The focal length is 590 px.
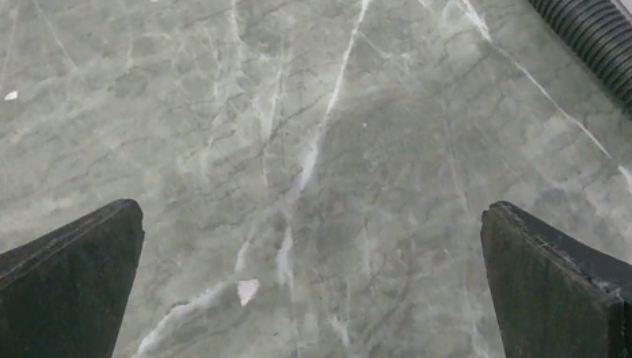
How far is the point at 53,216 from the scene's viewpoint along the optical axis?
22.8 centimetres

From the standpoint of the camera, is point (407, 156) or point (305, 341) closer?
point (305, 341)

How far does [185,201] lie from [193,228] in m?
0.01

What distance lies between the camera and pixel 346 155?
0.24 m

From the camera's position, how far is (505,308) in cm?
13.2

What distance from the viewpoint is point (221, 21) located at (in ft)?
0.88

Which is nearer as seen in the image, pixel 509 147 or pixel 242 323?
pixel 242 323

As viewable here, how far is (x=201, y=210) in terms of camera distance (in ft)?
0.75

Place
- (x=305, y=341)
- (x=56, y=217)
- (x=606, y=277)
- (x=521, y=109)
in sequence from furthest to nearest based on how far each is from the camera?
(x=521, y=109) > (x=56, y=217) > (x=305, y=341) > (x=606, y=277)

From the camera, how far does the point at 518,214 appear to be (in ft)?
0.42

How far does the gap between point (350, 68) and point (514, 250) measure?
0.497 feet

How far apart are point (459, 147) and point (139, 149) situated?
13.0 centimetres

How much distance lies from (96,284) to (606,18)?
0.22 meters

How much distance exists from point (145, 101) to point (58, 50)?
0.05m

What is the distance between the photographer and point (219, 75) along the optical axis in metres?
0.26

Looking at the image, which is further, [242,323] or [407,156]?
[407,156]

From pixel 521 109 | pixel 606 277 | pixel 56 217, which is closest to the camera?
pixel 606 277

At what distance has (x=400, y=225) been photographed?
0.737 ft

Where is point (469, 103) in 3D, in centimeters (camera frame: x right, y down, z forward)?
(6.6, -3.2, 24.9)

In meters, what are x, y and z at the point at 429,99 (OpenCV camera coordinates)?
(0.049, -0.034, 0.250)

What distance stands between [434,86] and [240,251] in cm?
10.9

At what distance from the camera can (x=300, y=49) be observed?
26.2cm

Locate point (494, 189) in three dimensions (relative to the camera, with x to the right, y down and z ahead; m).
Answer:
(0.071, 0.004, 0.232)
